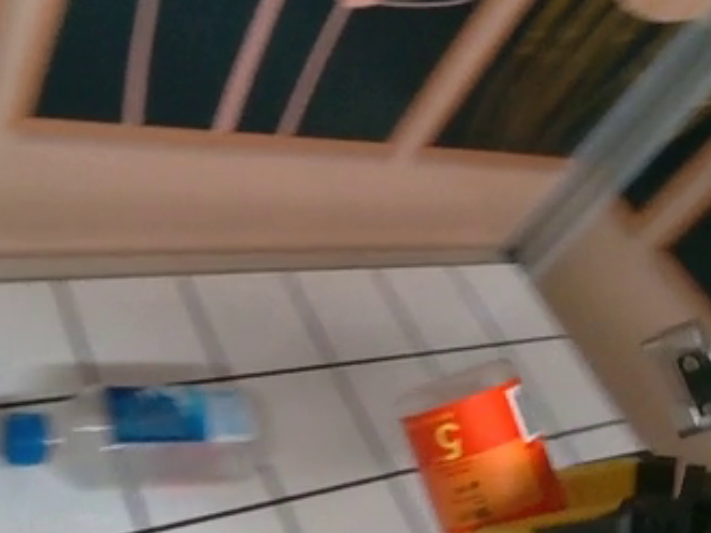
distance from camera to pixel [325, 128] - 672 mm
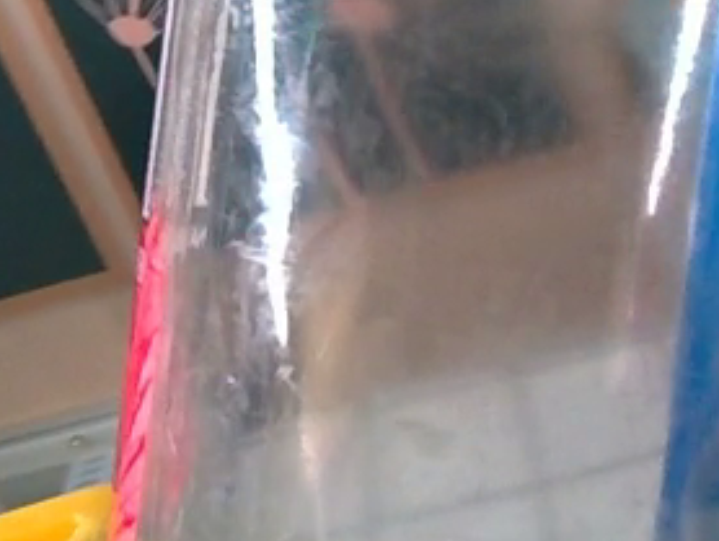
distance from camera to pixel [503, 441] - 72 mm
